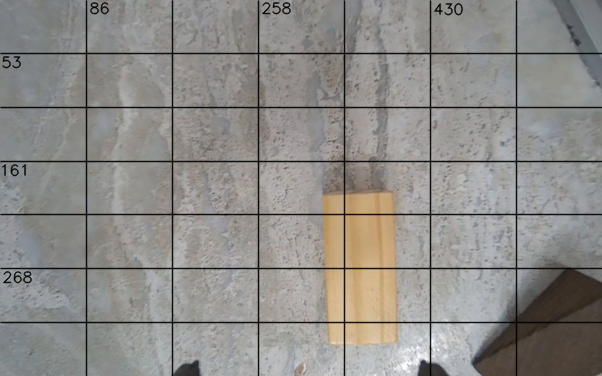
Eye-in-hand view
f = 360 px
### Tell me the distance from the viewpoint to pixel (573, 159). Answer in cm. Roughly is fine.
16

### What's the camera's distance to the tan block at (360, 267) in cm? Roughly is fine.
15

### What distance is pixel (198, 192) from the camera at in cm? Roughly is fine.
17

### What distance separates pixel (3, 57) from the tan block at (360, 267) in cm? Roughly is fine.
18

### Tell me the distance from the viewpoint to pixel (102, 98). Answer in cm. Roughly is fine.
16

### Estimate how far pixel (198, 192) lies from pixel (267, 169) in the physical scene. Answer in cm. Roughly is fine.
3

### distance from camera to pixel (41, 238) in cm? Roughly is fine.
17

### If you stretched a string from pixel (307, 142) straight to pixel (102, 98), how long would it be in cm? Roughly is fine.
10

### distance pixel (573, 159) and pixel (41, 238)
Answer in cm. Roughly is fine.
25

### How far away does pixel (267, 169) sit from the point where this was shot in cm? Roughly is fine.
16

